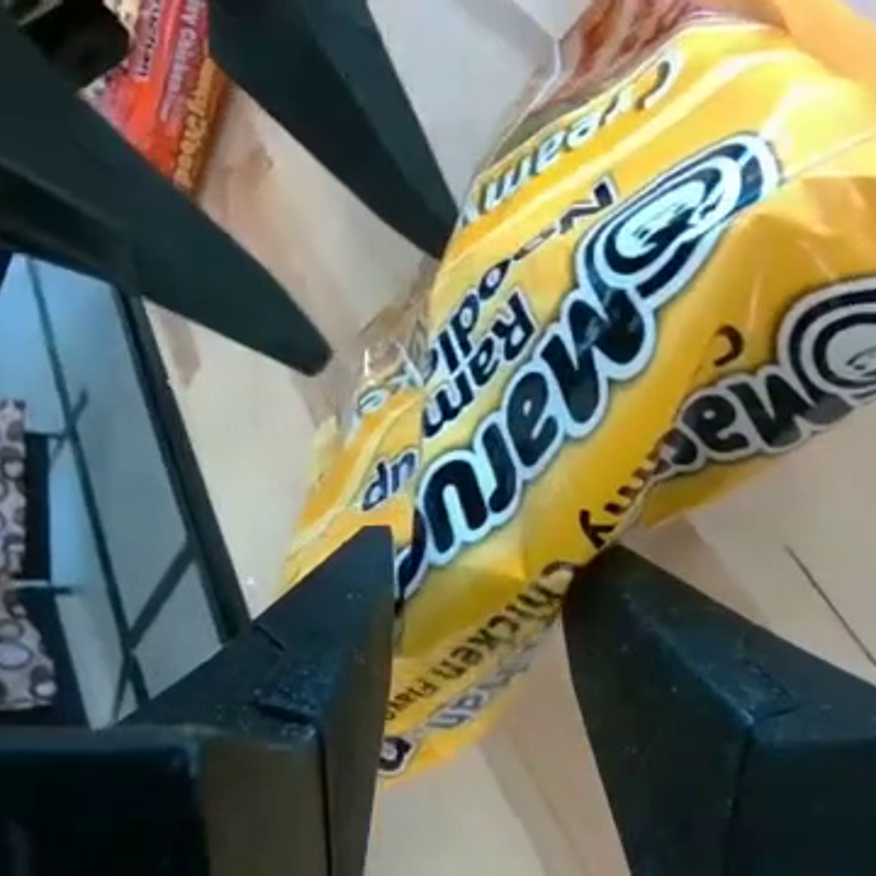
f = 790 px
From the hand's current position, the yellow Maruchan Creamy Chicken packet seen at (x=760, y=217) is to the right.
